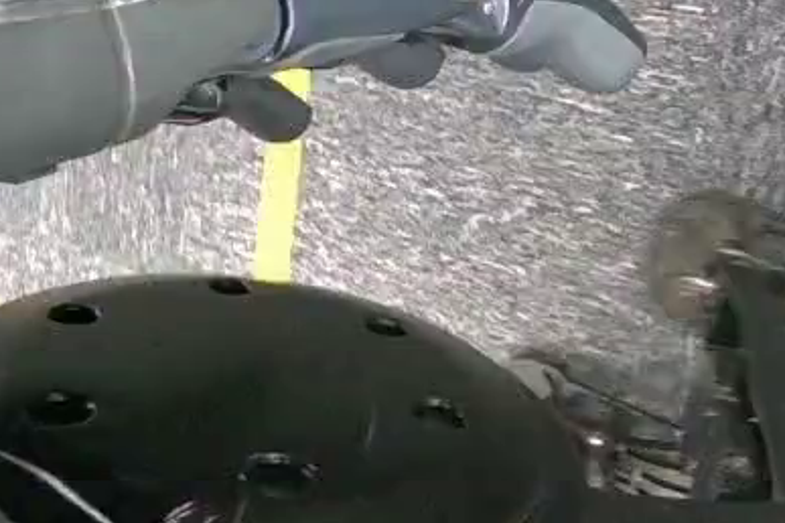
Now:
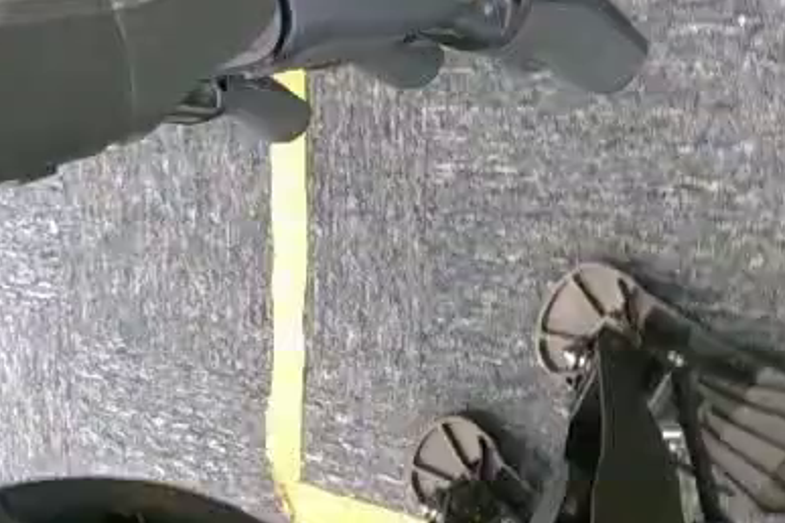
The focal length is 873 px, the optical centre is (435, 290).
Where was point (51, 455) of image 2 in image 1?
hidden
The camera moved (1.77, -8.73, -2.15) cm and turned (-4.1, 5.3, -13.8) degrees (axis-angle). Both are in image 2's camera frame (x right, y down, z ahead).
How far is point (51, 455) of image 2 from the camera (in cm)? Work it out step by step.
Same point in image 1: hidden, so can't triangulate
Depth by eye ~ 89.6 cm
